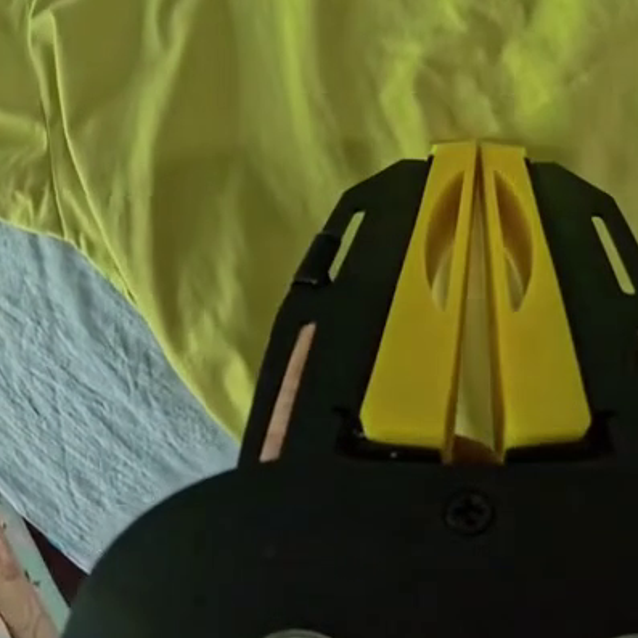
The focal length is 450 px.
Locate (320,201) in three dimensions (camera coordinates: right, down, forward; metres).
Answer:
(0.000, -0.052, 0.204)

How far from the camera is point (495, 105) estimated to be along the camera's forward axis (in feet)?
0.545

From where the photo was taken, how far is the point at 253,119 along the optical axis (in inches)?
8.20

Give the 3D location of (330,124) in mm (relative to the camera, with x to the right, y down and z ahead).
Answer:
(2, -86, 194)

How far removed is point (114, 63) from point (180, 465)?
23.5 centimetres

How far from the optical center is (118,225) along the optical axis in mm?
228

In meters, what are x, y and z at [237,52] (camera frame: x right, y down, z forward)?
(-0.049, -0.128, 0.206)

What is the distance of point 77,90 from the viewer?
0.754 ft

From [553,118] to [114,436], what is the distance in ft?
1.070

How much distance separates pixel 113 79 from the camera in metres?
0.227

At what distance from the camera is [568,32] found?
0.147 m

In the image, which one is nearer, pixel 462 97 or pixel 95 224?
pixel 462 97

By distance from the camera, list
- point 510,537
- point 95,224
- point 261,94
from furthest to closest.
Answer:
point 95,224, point 261,94, point 510,537

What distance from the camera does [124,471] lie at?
31.4 centimetres

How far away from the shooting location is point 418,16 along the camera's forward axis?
0.168 m

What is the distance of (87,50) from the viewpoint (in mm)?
228

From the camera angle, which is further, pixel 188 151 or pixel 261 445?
pixel 188 151

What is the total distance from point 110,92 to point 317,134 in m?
0.129

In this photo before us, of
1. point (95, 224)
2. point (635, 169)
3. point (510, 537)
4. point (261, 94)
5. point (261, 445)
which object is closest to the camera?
point (510, 537)

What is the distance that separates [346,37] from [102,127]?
14.4cm

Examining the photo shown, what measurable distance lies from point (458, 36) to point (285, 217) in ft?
0.378

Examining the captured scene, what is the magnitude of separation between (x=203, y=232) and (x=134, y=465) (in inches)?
7.16

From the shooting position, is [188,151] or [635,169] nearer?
[635,169]
